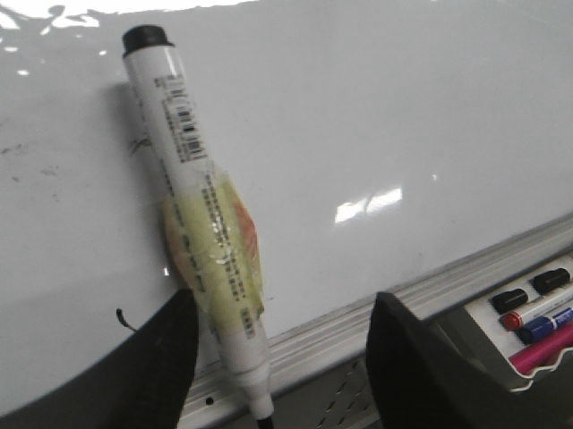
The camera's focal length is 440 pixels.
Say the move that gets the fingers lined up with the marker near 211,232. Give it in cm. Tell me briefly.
Jog 2.1 cm to the left and 1.7 cm up.
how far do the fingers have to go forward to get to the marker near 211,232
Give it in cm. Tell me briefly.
The marker near 211,232: 2.0 cm.
